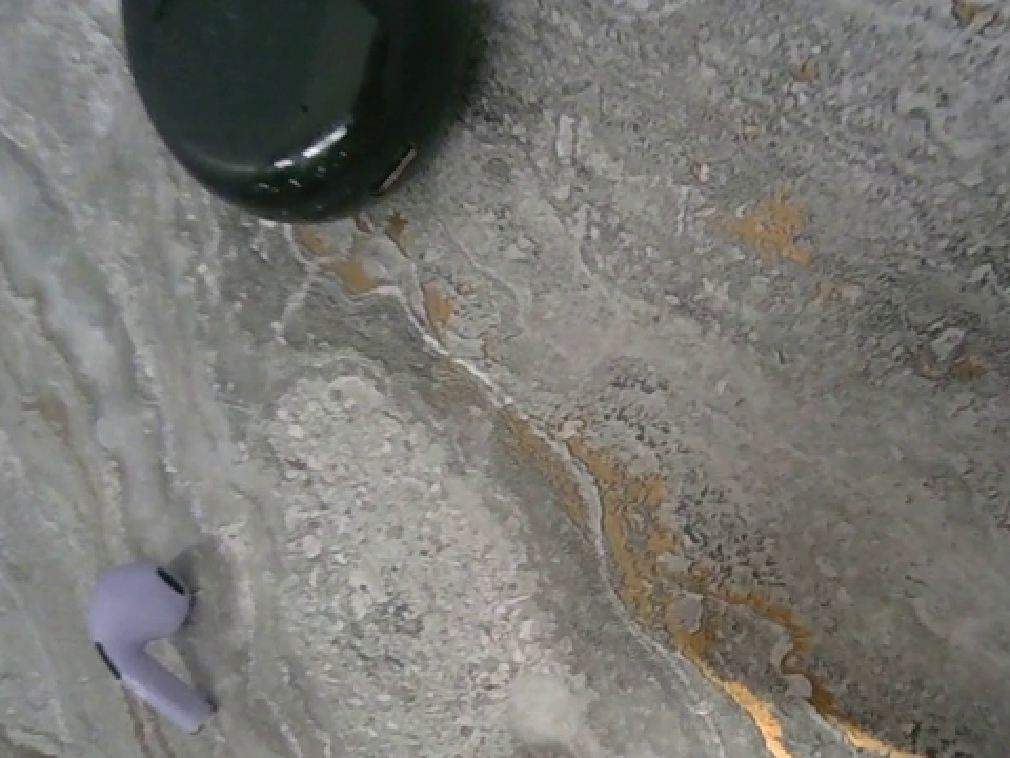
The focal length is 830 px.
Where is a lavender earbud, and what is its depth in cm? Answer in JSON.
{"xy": [142, 603], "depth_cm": 14.4}
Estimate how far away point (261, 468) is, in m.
0.14
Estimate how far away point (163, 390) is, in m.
0.14
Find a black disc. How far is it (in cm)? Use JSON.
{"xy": [295, 104], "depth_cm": 9.8}
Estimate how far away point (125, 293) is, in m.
0.14
